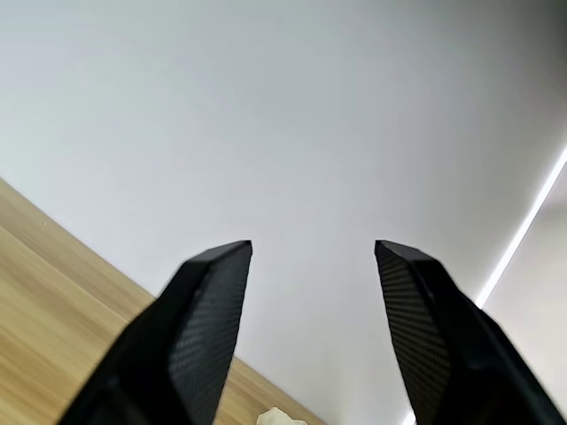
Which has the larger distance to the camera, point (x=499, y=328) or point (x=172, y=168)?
Point (x=172, y=168)

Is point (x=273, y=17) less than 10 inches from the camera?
No

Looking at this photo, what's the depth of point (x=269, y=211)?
Around 24.9 inches

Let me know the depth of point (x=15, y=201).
Around 18.6 inches

